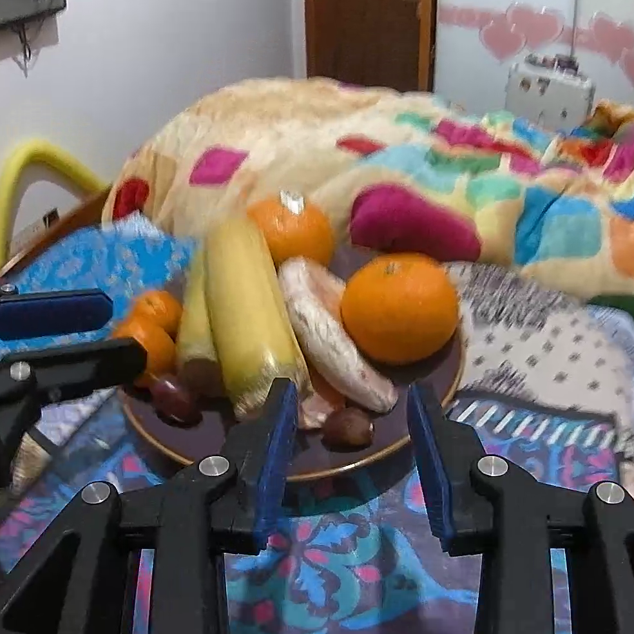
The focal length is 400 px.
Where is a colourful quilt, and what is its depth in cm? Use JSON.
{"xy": [630, 215], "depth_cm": 45.9}
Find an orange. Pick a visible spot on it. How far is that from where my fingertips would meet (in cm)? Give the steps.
Where the fingertips would meet: at (352, 405), depth ≈ 12.9 cm
Orange: at (401, 305), depth ≈ 19.3 cm
Forward = object depth − fingertip depth = 19.3 − 12.9 = 6.4 cm
Right of the fingertips ≈ 2.4 cm
Down from the fingertips ≈ -3.1 cm
Straight-line distance = √(forward² + right² + down²) = √(6.4² + 2.4² + (-3.1)²) = 7.5 cm
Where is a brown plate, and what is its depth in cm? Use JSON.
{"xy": [183, 445], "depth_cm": 15.8}
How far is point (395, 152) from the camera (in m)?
0.526
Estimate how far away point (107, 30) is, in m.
1.046
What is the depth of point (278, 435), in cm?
9.1
